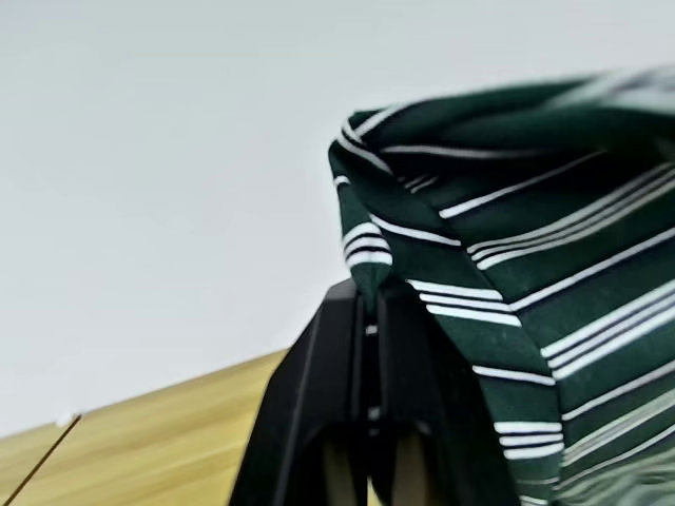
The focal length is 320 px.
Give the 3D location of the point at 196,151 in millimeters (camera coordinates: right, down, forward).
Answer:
(-217, -176, 471)

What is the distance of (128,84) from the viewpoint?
429 mm

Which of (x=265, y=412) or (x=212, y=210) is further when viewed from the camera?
(x=212, y=210)

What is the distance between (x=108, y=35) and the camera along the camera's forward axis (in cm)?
40.4

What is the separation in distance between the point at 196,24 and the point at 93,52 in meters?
0.138

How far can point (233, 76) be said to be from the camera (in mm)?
442

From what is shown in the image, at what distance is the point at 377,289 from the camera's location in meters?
0.078

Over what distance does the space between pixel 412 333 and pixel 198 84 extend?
50.9 cm

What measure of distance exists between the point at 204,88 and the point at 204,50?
4.5cm

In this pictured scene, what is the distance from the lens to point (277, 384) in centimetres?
6.0

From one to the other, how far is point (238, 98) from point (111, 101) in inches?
6.67

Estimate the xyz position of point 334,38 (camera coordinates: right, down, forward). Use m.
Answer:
(-0.013, -0.321, 0.442)

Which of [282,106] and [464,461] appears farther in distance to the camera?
[282,106]

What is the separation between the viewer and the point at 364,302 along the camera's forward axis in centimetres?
7.5

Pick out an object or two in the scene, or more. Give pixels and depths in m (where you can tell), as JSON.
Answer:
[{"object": "T-shirt", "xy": [527, 242]}, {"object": "wood worktop", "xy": [138, 436]}, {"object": "plain pale wall", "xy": [159, 158], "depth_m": 0.468}]

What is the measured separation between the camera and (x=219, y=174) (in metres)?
0.487

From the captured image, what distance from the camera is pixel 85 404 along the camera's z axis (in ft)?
1.968
